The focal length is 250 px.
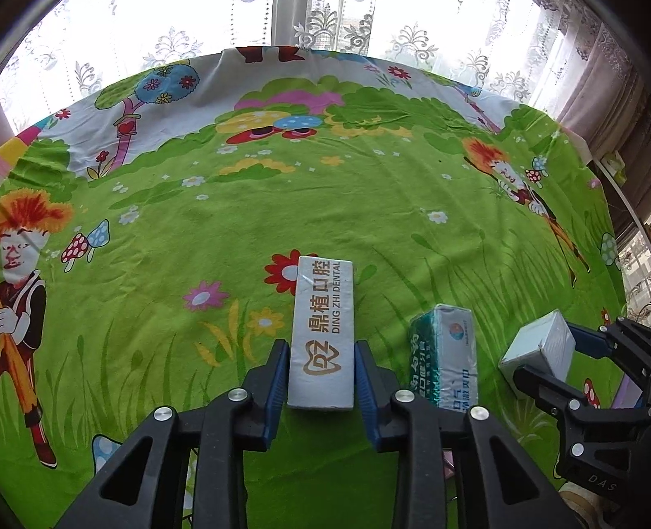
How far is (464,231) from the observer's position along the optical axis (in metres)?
0.193

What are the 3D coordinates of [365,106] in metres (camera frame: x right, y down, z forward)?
(0.056, -0.217, 0.300)

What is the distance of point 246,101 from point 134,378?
34.1 centimetres

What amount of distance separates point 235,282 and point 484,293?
171 mm

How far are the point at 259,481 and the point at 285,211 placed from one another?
16.9 cm

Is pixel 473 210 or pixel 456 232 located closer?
pixel 456 232

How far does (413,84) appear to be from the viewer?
0.353 meters

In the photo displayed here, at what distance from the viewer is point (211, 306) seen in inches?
5.23

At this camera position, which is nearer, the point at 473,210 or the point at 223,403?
the point at 223,403

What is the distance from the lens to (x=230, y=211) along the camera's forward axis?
0.173 metres

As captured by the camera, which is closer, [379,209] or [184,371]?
[184,371]

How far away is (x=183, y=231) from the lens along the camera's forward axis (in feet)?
0.521

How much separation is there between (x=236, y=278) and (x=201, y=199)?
0.081 m

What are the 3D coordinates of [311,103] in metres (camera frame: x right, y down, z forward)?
(-0.018, -0.214, 0.290)

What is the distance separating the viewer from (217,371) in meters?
0.114

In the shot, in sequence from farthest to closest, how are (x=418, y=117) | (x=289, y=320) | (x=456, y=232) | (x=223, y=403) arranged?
(x=418, y=117) > (x=456, y=232) > (x=289, y=320) > (x=223, y=403)

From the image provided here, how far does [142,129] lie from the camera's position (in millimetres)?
231

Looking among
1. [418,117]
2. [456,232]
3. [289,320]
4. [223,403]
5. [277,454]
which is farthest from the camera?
[418,117]

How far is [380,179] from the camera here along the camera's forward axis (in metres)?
0.214

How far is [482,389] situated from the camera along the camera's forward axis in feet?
0.401

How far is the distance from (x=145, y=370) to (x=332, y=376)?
0.103 meters

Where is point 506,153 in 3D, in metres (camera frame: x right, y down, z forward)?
(0.309, -0.195, 0.325)

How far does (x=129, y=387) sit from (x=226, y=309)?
76 mm
